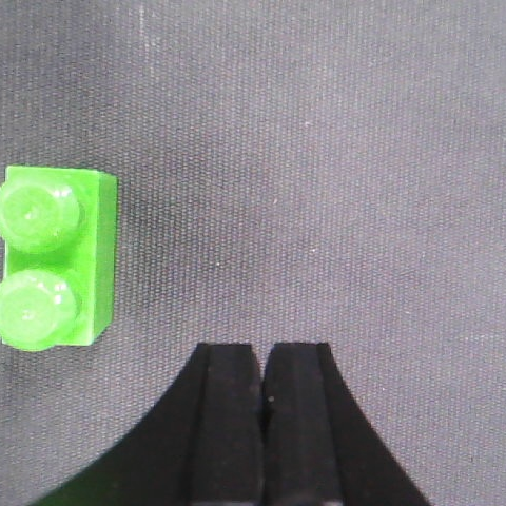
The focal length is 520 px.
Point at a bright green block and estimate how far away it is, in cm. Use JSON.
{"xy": [56, 215], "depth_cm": 17.4}
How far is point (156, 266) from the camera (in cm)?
22.3
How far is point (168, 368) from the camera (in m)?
0.22
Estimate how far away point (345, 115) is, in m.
0.22
